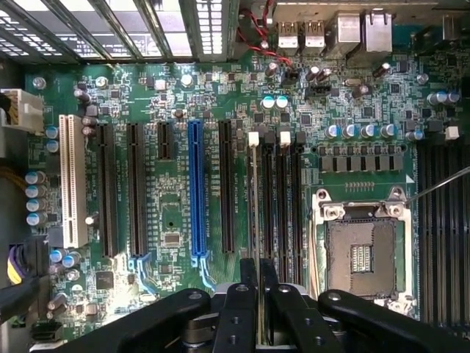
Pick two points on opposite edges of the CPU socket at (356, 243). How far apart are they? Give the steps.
Physical size ≈ 7.2 cm
Edge pixels: (316, 244), (412, 242)
Apparent size = sqrt((412 - 316)^2 + (244 - 242)^2) = 96 px
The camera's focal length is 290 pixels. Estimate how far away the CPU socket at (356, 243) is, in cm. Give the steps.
Depth = focal length * physical size / apparent size = 290 * 7.2 / 96 = 21.8 cm
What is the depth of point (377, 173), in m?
0.21
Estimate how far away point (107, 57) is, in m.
0.19
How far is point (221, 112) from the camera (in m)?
0.20
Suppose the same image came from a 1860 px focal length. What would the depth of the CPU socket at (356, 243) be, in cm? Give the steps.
Depth = focal length * physical size / apparent size = 1860 * 7.2 / 96 = 139.5 cm
